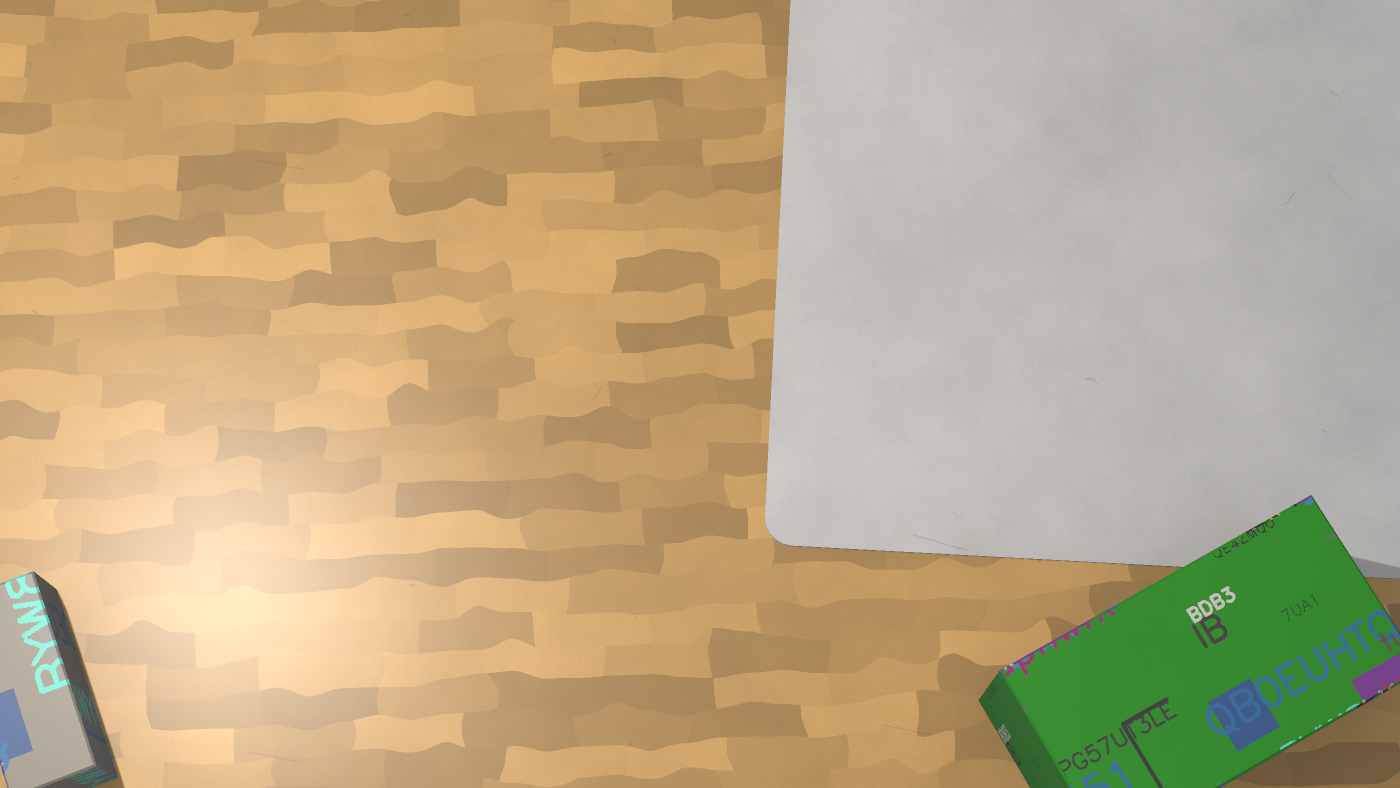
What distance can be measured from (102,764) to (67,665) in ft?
0.122

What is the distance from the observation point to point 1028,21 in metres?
0.960

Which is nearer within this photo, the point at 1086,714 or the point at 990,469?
the point at 1086,714

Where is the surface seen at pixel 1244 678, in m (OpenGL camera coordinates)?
(0.183, -0.096, -0.821)

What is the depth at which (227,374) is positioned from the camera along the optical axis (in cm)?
92.1

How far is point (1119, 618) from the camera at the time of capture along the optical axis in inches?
32.54

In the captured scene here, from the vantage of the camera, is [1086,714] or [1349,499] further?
[1349,499]

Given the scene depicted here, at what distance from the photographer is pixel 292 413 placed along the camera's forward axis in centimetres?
91.7

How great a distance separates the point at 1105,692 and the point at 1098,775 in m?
0.028

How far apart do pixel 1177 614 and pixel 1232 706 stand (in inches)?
1.40

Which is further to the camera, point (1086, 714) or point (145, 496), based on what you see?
point (145, 496)

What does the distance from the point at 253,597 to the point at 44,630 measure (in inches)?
3.04

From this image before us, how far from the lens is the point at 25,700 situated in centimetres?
85.2

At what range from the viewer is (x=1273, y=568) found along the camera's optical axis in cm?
83.1

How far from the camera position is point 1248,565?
2.728 ft

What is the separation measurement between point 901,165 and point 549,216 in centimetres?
13.7

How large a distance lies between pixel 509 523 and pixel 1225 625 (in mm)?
263

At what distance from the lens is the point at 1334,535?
835 millimetres

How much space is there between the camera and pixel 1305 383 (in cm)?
91.9

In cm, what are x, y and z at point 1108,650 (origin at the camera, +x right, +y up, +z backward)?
(13.8, -8.7, -82.4)

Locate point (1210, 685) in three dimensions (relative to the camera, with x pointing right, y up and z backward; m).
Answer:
(0.172, -0.098, -0.820)
